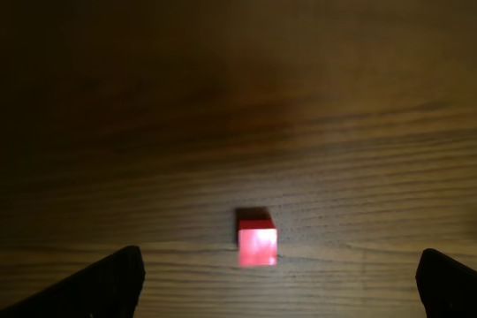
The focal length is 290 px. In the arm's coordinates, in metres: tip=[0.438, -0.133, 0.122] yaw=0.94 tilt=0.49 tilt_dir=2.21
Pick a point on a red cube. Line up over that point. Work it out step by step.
Red cube: pixel (258, 230)
Where the gripper would land: (253, 204)
Error right in the image: about 0.003 m
Error up in the image: about -0.014 m
Image right, in the arm's axes = (cos(yaw), sin(yaw)) = (cos(0.94), sin(0.94)) = (0.590, 0.808)
Image up, in the arm's axes = (-sin(yaw), cos(yaw)) = (-0.808, 0.590)
Move = error right * image right + error up * image up = 0.003 * (0.590, 0.808) + (-0.014) * (-0.808, 0.590) = (0.013, -0.006) m
New position = tip + move = (0.438, -0.133) + (0.013, -0.006) = (0.451, -0.139) m
Distance to move = sqrt(0.013^2 + (-0.006)^2) = 0.014 m
Lined up already (within 0.02 m)? 0.014 < 0.02, so yes
